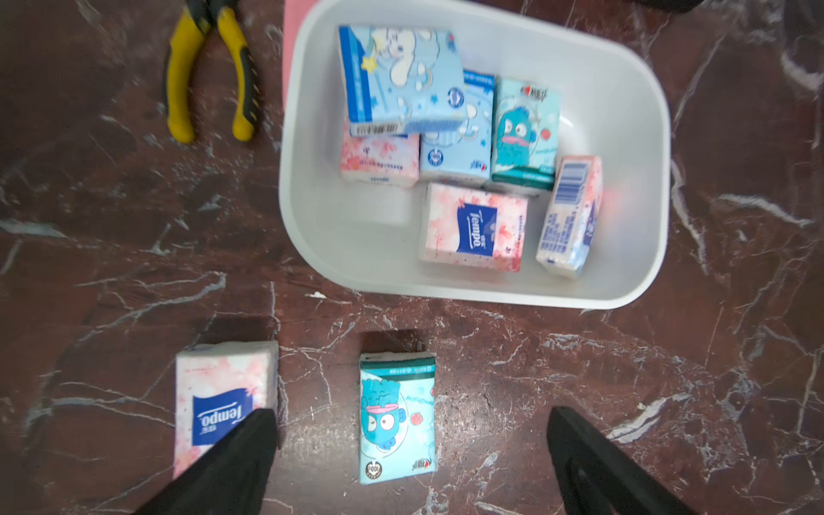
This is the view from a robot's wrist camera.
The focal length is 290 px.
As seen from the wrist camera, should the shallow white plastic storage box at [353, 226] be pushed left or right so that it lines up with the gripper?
Right.

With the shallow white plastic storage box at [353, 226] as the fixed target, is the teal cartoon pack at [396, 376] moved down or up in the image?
Up.

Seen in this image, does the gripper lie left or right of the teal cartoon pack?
Right.

